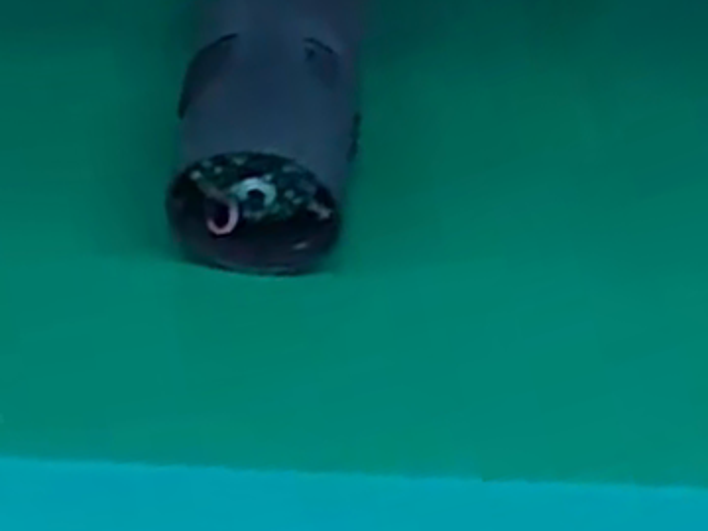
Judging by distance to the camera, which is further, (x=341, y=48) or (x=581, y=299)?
(x=581, y=299)

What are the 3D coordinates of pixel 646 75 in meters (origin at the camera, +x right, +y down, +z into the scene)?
(0.154, -0.100, 0.748)

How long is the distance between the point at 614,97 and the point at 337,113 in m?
0.328

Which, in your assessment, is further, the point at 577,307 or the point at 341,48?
the point at 577,307

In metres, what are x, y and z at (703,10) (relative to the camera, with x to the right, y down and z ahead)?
(0.182, -0.133, 0.742)

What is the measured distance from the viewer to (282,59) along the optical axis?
45.1cm

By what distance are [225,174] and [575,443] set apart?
14.28 inches

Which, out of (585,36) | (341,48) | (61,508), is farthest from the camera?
(585,36)

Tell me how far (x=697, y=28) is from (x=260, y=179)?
1.254 ft

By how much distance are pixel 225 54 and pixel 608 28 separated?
336mm

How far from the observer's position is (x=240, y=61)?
0.452m

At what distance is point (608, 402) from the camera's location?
756 mm

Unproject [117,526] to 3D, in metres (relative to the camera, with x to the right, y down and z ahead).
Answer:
(-0.066, 0.072, 0.390)

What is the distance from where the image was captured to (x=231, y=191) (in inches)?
17.26

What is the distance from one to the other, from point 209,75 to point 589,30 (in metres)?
0.335

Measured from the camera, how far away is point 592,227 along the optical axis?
75.4cm

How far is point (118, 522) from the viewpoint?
0.392m

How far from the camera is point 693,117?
2.482ft

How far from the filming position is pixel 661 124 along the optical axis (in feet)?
2.482

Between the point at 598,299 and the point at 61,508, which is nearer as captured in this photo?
the point at 61,508

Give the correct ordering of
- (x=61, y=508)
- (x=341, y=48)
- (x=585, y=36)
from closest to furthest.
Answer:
(x=61, y=508)
(x=341, y=48)
(x=585, y=36)

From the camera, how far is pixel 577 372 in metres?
0.751
